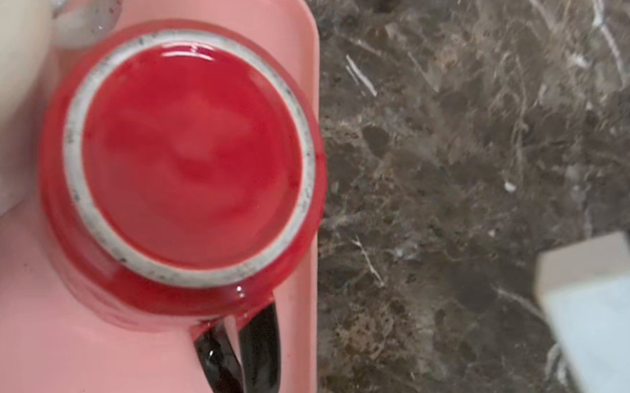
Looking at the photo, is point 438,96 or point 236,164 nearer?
point 236,164

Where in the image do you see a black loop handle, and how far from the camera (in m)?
(241,362), 0.153 m

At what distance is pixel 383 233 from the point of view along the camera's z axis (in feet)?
0.83

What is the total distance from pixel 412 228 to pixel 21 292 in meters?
0.19

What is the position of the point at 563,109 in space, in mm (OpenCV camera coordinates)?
(151, -53, 334)

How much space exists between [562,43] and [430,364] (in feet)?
0.75

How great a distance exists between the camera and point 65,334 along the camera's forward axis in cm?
17.4

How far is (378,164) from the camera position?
0.26 metres

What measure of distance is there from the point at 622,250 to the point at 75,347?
172mm

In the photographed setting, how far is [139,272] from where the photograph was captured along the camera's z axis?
113 mm

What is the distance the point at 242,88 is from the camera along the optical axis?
136mm

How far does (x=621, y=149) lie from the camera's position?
347 millimetres

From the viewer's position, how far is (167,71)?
0.415ft

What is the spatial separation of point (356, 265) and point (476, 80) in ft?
0.46

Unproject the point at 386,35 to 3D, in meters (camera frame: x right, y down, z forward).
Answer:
(0.039, -0.088, 0.285)

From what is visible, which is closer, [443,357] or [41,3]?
[41,3]

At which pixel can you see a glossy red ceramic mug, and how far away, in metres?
(189, 156), 0.127 metres

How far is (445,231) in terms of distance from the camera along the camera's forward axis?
0.885 feet

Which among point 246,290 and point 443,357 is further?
point 443,357
